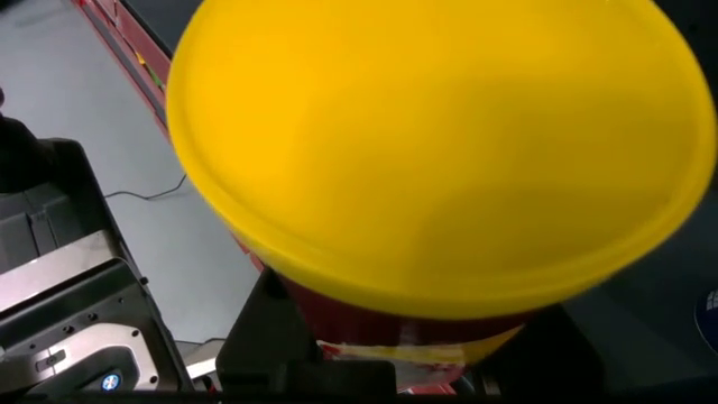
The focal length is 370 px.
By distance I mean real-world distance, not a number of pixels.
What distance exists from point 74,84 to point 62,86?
0.192 feet

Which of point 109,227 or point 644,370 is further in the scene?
point 109,227

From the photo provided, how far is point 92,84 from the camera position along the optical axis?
68.54 inches

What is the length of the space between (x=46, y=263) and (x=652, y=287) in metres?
0.61

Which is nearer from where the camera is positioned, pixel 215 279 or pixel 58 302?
pixel 58 302

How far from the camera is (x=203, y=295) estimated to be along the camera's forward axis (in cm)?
120.4

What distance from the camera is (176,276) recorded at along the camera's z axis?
125.1 centimetres

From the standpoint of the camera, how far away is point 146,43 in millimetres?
487

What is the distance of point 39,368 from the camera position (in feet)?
1.28

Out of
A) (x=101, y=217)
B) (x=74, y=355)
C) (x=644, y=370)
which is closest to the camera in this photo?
(x=644, y=370)

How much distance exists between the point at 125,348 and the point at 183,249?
38.08 inches

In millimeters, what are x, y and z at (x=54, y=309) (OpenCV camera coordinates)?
(-340, 119, 417)

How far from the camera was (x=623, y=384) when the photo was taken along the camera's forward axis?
23.7 cm

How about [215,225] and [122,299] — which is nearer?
[122,299]

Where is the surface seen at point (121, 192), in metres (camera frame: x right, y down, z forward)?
(-0.913, -0.042, 1.439)

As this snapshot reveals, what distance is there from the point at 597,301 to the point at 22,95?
2.36 metres

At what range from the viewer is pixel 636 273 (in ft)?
0.91

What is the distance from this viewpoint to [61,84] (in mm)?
1762

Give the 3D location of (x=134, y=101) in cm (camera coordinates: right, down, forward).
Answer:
(-99.9, -45.8, 166.1)

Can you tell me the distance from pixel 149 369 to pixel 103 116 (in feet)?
5.39

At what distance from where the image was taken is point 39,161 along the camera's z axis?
485 millimetres

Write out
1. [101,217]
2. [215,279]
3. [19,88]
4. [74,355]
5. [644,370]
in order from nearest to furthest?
1. [644,370]
2. [74,355]
3. [101,217]
4. [215,279]
5. [19,88]

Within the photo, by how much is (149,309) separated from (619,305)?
46.2 cm
